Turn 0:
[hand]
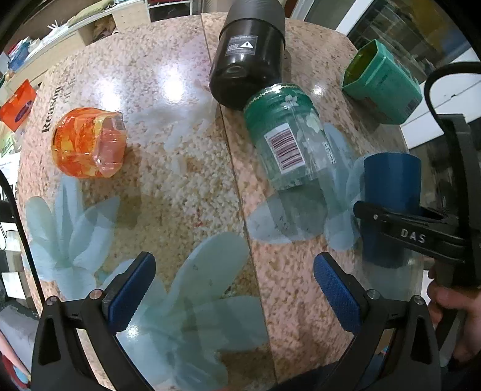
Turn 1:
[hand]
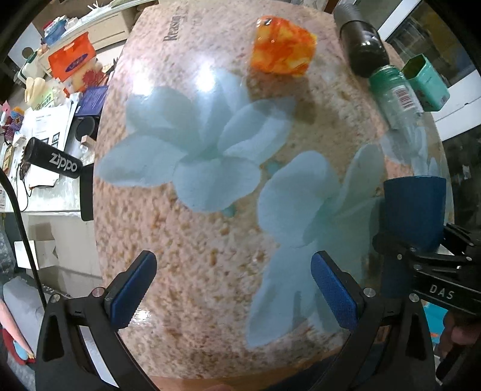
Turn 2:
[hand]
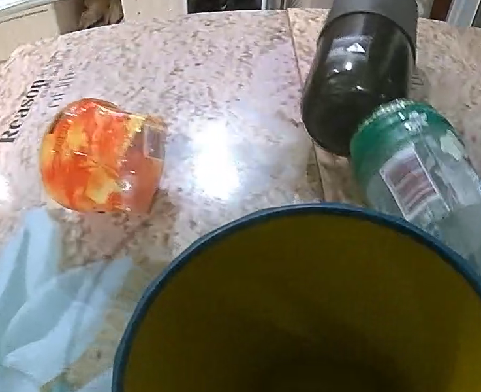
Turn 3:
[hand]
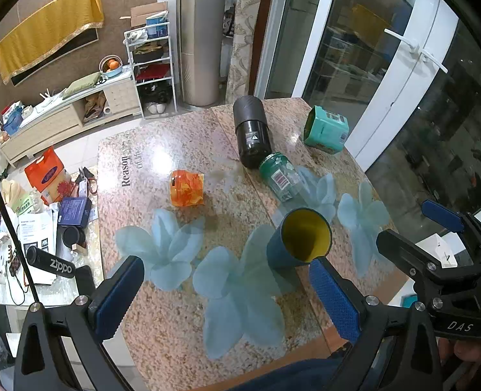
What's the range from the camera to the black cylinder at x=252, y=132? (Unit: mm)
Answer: 381 mm
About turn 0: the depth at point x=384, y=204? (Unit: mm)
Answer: 149 mm
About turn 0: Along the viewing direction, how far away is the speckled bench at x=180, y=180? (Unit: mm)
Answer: 166 mm
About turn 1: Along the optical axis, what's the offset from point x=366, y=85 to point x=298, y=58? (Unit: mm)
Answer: -62 mm
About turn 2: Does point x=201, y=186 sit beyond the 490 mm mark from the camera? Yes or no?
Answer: No
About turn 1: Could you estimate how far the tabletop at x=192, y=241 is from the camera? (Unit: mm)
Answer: 142 mm
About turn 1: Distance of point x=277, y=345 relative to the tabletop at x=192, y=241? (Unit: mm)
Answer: 136 mm
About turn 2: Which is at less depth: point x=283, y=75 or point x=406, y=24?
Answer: Point x=406, y=24
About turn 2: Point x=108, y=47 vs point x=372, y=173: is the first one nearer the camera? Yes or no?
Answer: No
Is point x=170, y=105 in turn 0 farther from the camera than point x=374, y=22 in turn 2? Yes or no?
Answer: No
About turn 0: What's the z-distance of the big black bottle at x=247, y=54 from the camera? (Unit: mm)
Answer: 123 mm
